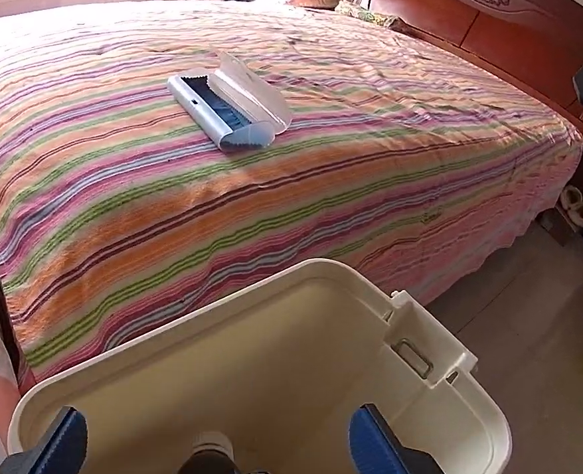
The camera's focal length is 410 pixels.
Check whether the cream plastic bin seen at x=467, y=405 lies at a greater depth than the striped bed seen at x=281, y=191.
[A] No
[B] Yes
[A]
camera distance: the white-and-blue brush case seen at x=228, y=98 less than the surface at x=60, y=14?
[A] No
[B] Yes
[B]
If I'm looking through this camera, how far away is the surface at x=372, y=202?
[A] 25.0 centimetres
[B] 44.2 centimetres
[B]
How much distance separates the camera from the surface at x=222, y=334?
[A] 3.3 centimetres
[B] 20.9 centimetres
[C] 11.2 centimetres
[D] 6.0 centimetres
[B]
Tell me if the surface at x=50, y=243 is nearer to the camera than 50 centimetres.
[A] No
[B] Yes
[B]
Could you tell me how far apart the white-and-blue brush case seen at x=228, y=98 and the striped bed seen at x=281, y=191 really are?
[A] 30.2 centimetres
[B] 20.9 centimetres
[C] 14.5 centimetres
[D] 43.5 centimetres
[C]
